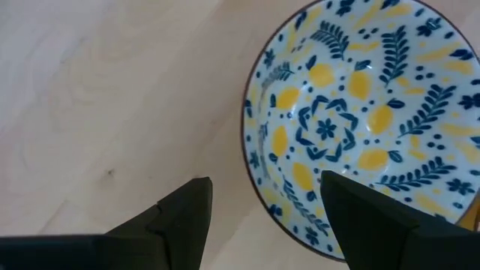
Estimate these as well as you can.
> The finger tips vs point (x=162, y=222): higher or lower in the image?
higher
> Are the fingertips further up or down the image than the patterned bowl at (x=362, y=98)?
down
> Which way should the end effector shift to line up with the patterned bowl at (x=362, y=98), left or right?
right
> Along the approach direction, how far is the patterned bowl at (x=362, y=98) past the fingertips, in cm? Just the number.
5.4
